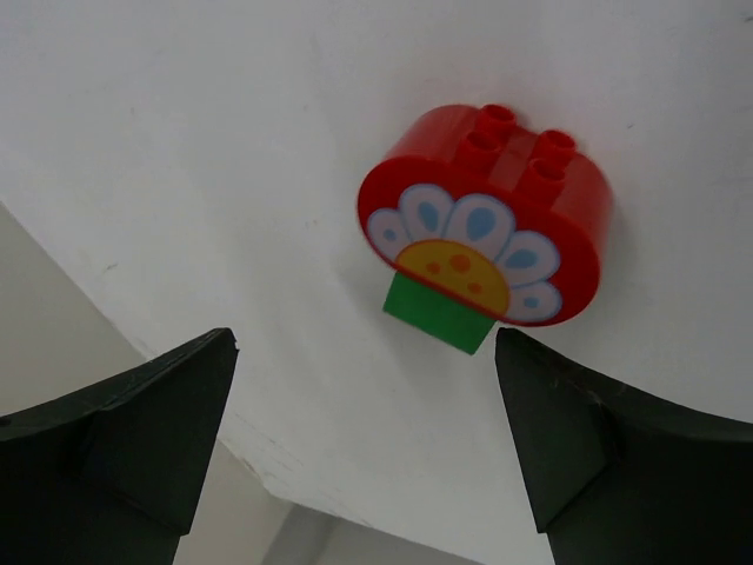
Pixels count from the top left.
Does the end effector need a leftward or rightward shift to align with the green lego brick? right
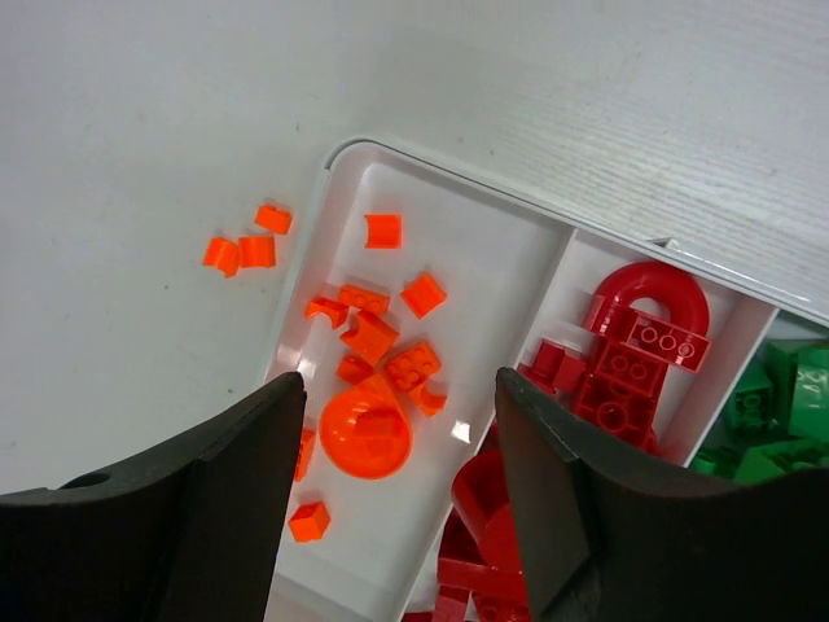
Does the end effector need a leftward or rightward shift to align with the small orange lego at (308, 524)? left
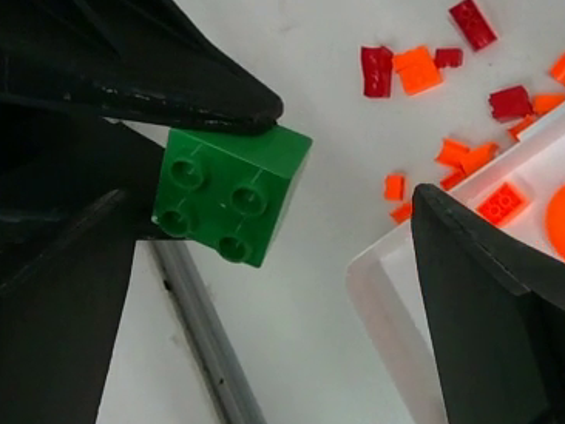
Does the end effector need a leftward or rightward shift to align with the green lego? left
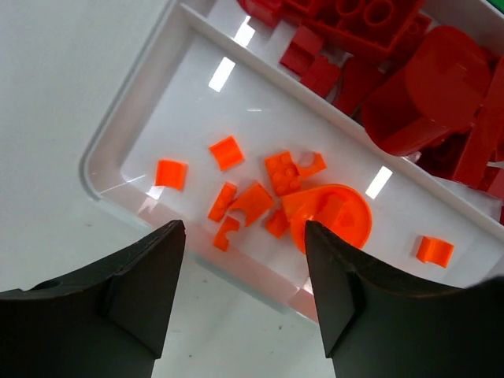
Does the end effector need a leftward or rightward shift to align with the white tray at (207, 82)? left
